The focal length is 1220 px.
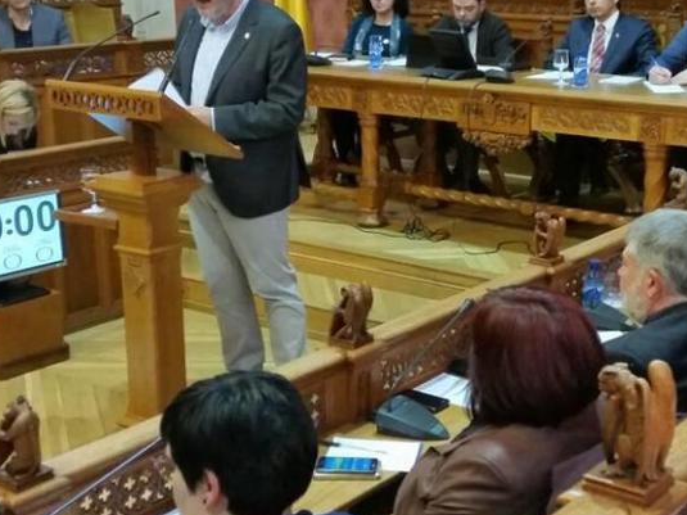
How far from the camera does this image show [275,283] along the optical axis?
12.4 ft

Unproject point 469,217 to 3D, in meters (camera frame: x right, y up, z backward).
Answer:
(0.64, 0.20, -6.19)

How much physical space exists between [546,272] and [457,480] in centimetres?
153

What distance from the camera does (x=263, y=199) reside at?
3671 millimetres

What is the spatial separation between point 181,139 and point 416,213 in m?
3.01

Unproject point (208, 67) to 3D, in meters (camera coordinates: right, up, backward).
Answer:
(-0.41, 0.57, -3.70)

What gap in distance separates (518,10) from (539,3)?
183 mm

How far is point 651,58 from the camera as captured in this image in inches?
233

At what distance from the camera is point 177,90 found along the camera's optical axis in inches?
148

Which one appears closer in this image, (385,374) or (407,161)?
(385,374)

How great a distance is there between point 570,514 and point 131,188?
2023 mm

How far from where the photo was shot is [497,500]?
1890mm

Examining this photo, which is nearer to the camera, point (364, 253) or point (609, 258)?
point (609, 258)

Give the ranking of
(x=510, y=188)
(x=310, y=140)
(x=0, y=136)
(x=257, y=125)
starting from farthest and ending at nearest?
1. (x=310, y=140)
2. (x=510, y=188)
3. (x=0, y=136)
4. (x=257, y=125)

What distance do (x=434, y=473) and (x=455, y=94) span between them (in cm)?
387

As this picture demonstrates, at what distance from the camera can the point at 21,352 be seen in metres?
4.72

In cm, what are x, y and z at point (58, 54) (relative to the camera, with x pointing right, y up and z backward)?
(-152, 108, -654)

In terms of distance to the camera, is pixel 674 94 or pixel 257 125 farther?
pixel 674 94

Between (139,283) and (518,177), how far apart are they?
3.74 m

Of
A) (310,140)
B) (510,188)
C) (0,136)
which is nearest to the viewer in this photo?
(0,136)

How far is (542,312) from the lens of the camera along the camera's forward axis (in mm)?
2005

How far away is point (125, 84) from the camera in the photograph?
6.89 meters

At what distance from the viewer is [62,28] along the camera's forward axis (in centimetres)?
715
